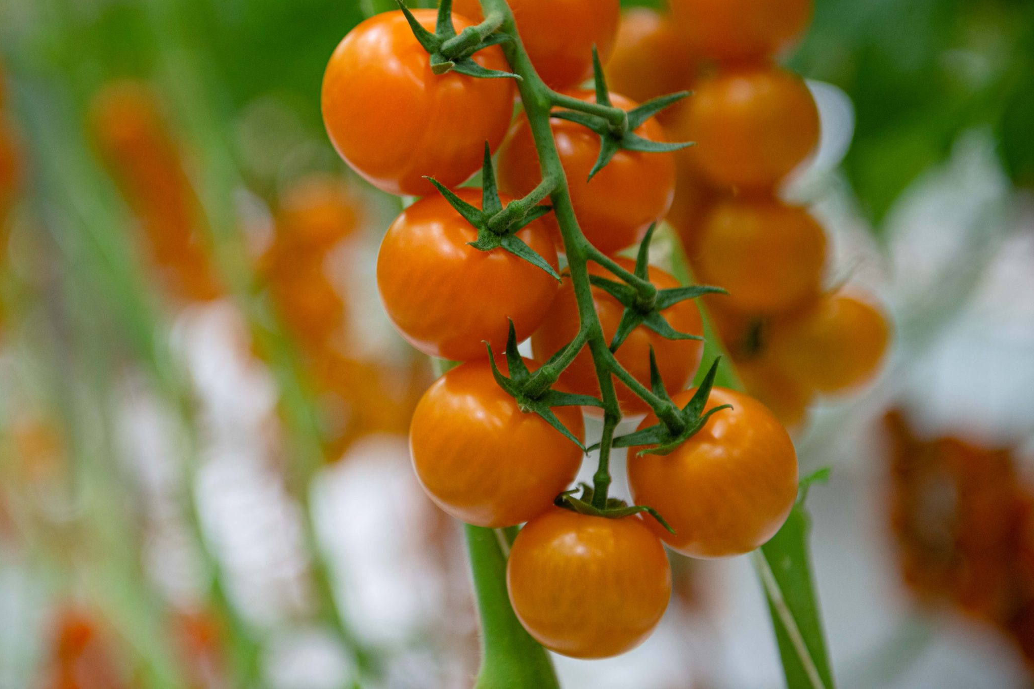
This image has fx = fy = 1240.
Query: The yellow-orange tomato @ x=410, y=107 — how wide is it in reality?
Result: 2.9 cm
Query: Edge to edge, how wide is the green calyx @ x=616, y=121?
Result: 2.3 cm
